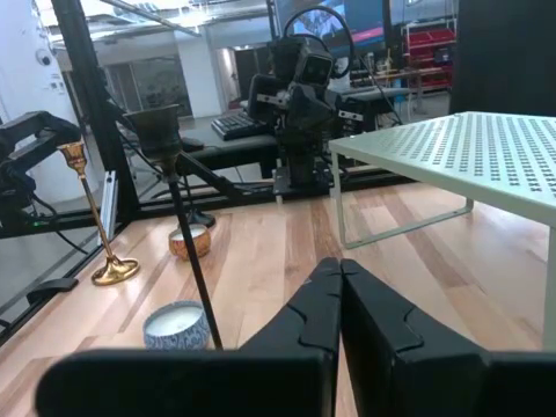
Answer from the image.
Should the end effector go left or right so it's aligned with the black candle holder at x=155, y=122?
Left

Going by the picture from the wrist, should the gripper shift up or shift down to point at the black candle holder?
Up

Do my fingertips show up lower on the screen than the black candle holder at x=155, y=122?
Yes

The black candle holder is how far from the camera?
22.2 cm

